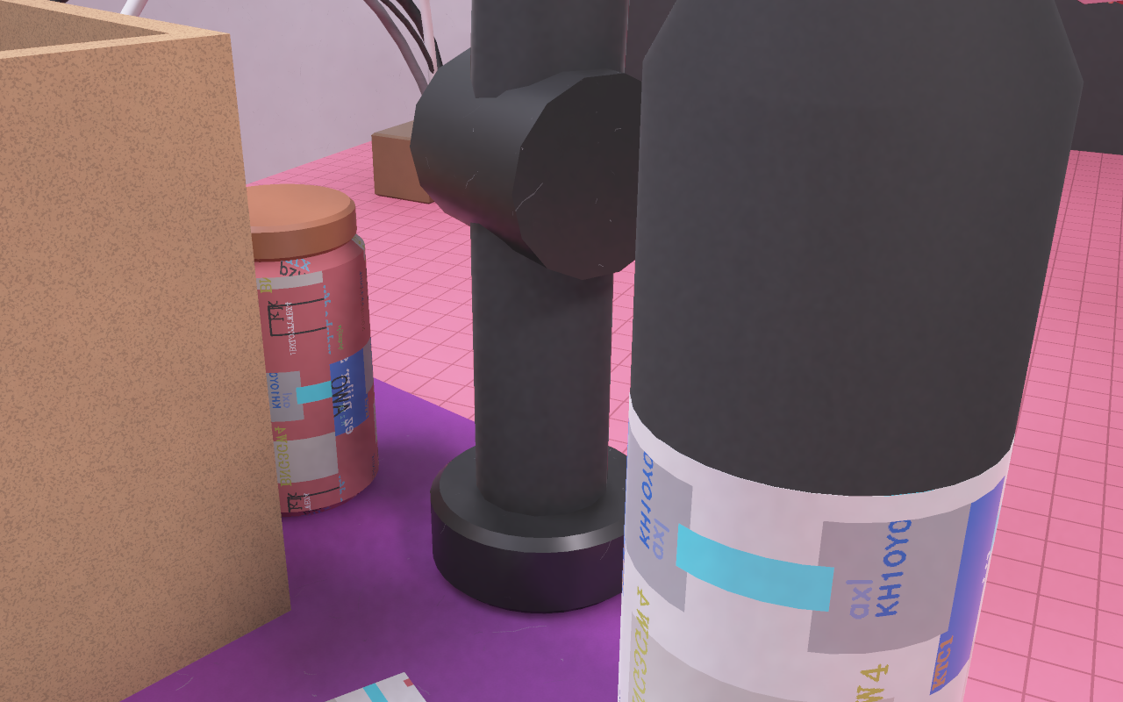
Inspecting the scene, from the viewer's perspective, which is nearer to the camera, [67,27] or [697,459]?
[697,459]

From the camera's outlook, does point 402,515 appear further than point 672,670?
Yes

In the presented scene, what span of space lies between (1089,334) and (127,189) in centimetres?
59.6

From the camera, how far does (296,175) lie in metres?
1.046

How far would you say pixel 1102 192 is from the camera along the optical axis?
40.09 inches

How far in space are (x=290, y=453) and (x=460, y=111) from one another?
0.579 ft

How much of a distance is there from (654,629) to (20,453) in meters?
0.203

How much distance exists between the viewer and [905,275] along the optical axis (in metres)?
0.204

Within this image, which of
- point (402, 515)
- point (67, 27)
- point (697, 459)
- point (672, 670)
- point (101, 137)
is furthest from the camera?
point (402, 515)

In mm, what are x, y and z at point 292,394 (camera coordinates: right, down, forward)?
(-114, 18, 470)

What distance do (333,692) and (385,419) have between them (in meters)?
0.211

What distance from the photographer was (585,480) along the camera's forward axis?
17.24 inches

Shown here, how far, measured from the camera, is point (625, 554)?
27.8cm

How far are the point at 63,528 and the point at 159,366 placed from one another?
5.9 cm

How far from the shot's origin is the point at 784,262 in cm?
20.7

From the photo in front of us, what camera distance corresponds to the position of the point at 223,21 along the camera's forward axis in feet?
10.217

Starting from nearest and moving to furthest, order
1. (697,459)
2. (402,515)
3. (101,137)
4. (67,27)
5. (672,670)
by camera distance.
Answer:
(697,459) → (672,670) → (101,137) → (67,27) → (402,515)

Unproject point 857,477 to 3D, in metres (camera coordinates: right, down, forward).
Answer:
(0.059, 0.025, 0.221)

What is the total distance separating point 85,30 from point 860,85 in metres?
0.297

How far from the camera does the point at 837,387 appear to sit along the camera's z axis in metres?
0.214

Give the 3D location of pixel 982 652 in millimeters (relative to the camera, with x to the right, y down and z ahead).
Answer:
(158, 114, 419)

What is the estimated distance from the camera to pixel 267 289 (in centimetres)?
44.9
